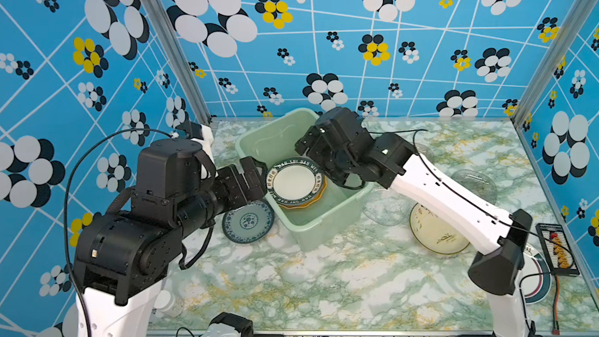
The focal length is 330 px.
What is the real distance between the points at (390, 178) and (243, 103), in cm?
87.0
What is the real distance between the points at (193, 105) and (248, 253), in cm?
59.7
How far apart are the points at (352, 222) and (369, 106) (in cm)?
47.1
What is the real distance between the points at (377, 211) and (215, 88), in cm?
71.7
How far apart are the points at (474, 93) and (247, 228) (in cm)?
90.0
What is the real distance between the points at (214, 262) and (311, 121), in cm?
47.7
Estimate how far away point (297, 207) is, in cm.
97.3
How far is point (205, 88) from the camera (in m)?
1.16
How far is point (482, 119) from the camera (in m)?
1.25
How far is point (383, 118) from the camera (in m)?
1.27
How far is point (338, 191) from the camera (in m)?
1.03
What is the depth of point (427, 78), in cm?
113.9
